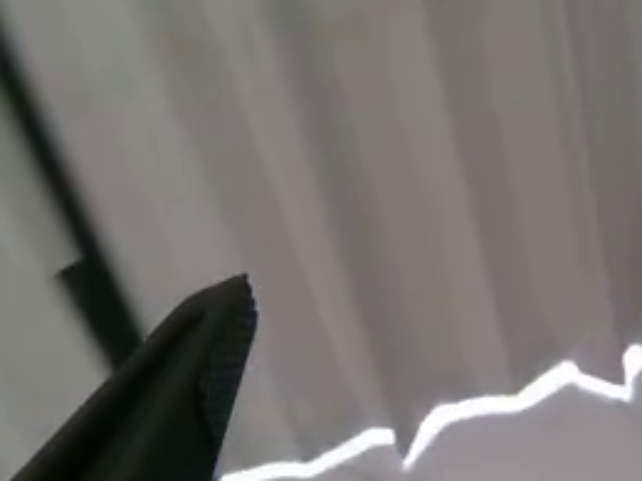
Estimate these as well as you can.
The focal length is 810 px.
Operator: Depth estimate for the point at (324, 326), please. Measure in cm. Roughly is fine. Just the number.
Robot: 143
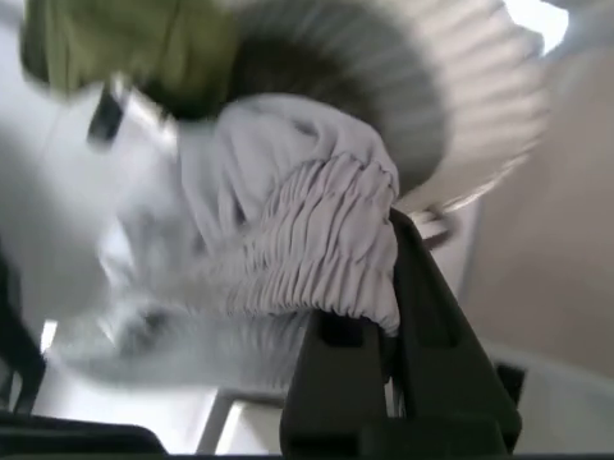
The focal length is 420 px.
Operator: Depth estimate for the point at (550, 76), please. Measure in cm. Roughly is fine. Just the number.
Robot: 104
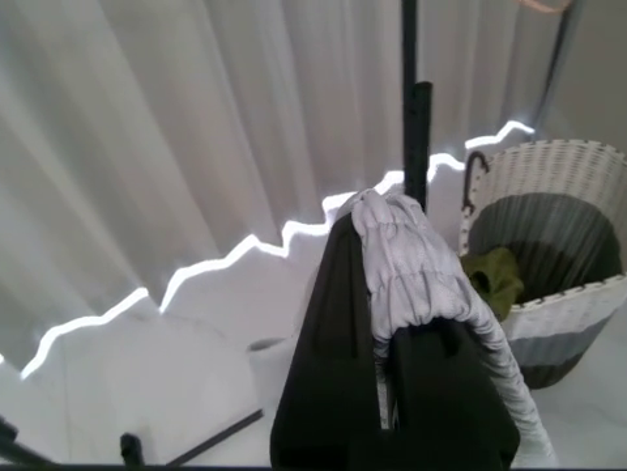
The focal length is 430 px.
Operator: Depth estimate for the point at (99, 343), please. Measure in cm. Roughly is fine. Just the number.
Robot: 130
